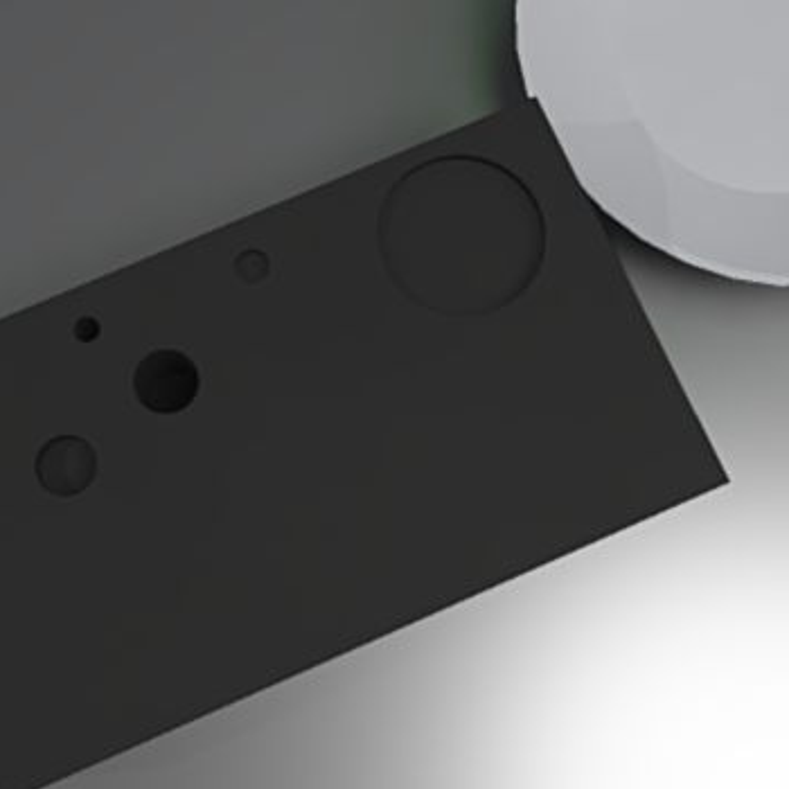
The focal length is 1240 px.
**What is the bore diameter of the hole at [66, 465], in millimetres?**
17

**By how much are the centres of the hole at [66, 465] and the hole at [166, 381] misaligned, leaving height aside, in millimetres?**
36

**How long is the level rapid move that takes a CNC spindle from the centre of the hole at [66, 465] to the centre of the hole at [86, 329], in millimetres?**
38

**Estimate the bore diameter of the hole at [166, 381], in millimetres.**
18

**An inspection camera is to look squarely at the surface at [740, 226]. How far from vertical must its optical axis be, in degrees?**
31

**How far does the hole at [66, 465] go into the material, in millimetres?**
8

